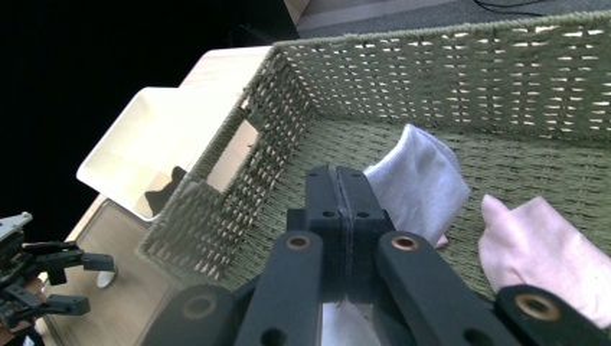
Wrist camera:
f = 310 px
**Question:** Say whether pixel (234, 160) is located less than 20 inches from the camera that shot this. Yes or no?
**Answer:** Yes

**Question:** How far is pixel (19, 196) from where the picture was taken? Measure in inches. Leave out the unit.
**Answer:** 43.1

**Question:** Compute the depth of pixel (189, 61) in camera coordinates. Measure in inches. Leave out the unit.
**Answer:** 58.5

**Question:** From where this photo was taken, how far away is pixel (577, 287)? Measure in inches. Leave out the unit.
**Answer:** 7.9

**Question:** How far is it from pixel (71, 118) over to pixel (19, 196)? Measure in inches. Leave out the unit.
**Answer:** 12.7

